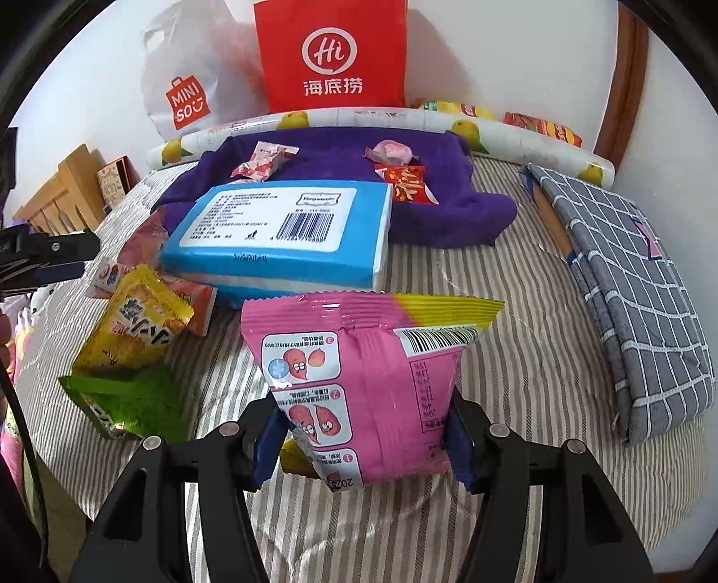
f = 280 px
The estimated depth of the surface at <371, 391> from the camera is 8.7 centimeters.
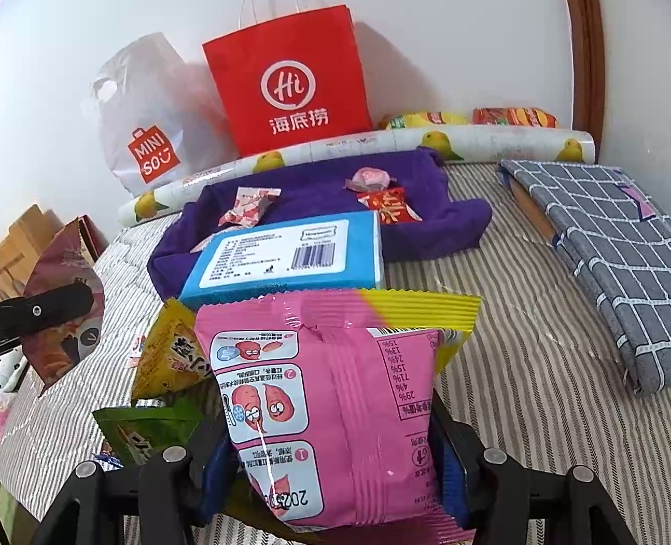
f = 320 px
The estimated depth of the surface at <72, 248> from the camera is 13.0 centimeters.
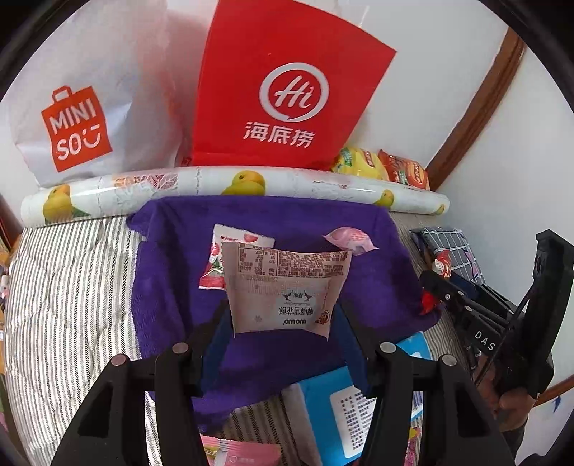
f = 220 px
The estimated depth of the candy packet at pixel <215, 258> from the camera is 22.0 centimeters.
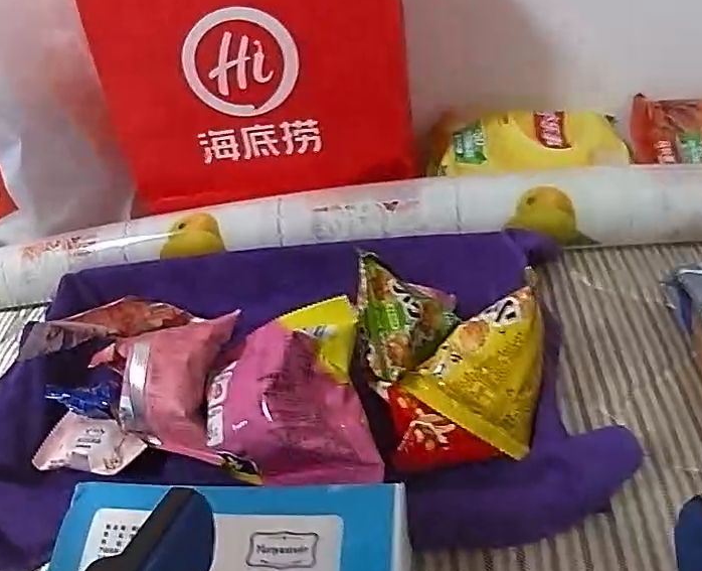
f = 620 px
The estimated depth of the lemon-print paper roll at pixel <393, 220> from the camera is 42.0 centimeters.
